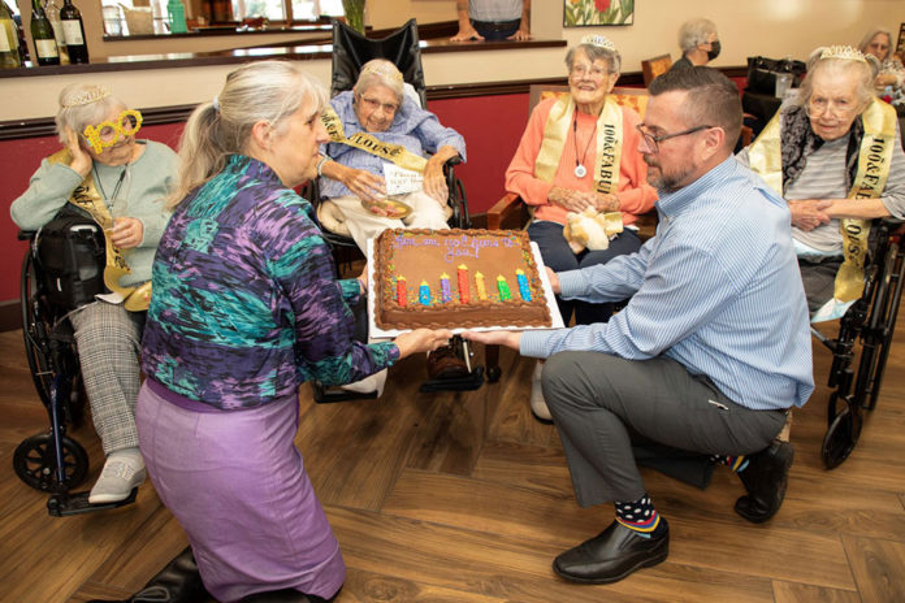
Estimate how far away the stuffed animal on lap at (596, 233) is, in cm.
243.4
